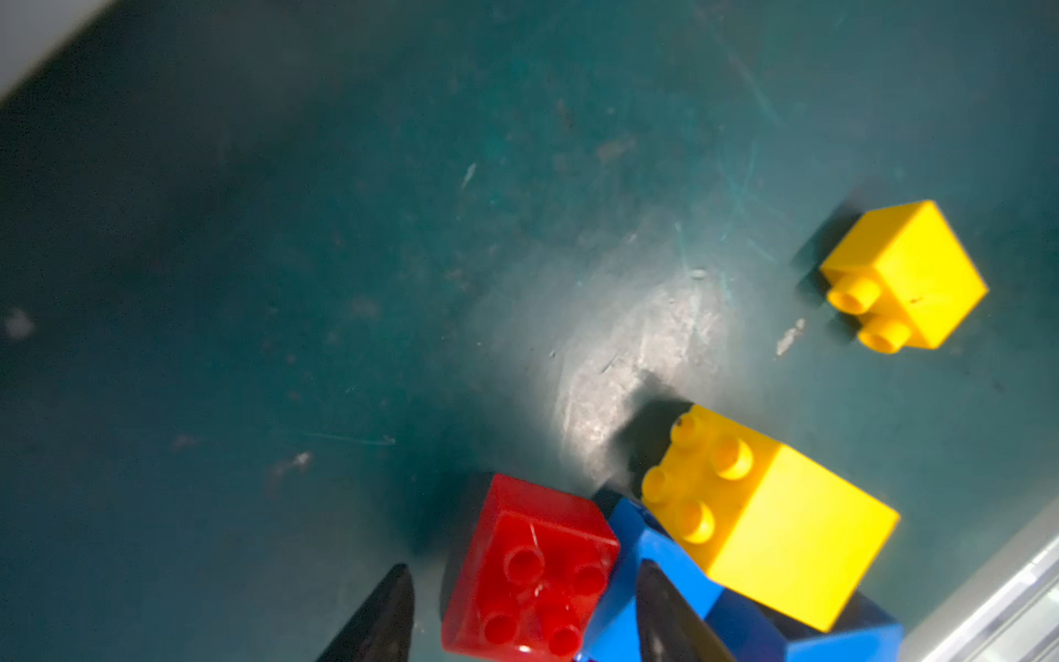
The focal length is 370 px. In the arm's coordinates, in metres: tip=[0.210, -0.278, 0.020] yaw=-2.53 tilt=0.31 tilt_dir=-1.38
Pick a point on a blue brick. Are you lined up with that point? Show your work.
Blue brick: at (612, 638)
Where the gripper would land: (521, 567)
Error right in the image ~ 0.022 m
Error up in the image ~ -0.017 m
Image right, in the arm's axes = (cos(yaw), sin(yaw)) = (cos(-2.53), sin(-2.53)) = (-0.819, -0.574)
Image up, in the arm's axes = (-sin(yaw), cos(yaw)) = (0.574, -0.819)
Move = error right * image right + error up * image up = 0.022 * (-0.819, -0.574) + (-0.017) * (0.574, -0.819) = (-0.028, 0.001) m
New position = tip + move = (0.210, -0.278) + (-0.028, 0.001) = (0.182, -0.277) m
Length of the move = sqrt((-0.028)**2 + 0.001**2) = 0.028 m
Lined up (within 0.02 m)? 0.028 >= 0.02, so no
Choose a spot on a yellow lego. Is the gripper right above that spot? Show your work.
Yellow lego: at (781, 532)
Where the gripper would land: (521, 567)
Error right in the image ~ 0.058 m
Error up in the image ~ 0.013 m
Image right, in the arm's axes = (cos(yaw), sin(yaw)) = (cos(-2.53), sin(-2.53)) = (-0.819, -0.574)
Image up, in the arm's axes = (-sin(yaw), cos(yaw)) = (0.574, -0.819)
Move = error right * image right + error up * image up = 0.058 * (-0.819, -0.574) + 0.013 * (0.574, -0.819) = (-0.040, -0.044) m
New position = tip + move = (0.210, -0.278) + (-0.040, -0.044) = (0.170, -0.322) m
Length of the move = sqrt((-0.040)**2 + (-0.044)**2) = 0.059 m
Lined up (within 0.02 m)? 0.059 >= 0.02, so no
